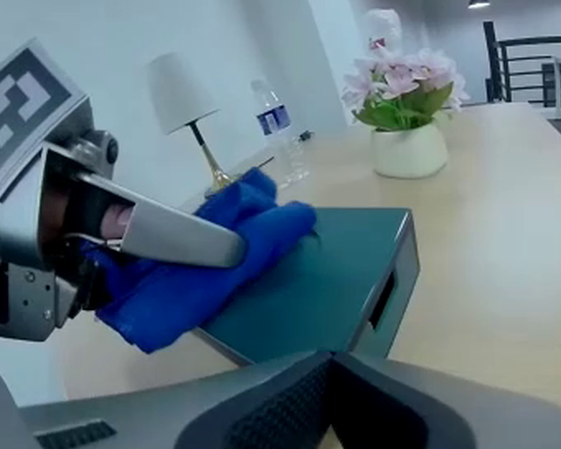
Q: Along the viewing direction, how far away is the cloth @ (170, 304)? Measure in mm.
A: Approx. 143 mm.
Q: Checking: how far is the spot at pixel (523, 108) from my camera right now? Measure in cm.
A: Approx. 42 cm.
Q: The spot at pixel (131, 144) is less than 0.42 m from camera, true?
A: Nope.
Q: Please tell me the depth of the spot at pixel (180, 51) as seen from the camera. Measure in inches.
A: Approx. 32 in.
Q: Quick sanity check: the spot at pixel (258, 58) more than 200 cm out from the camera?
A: Nope.
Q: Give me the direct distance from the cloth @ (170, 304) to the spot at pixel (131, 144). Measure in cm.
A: Approx. 78 cm.
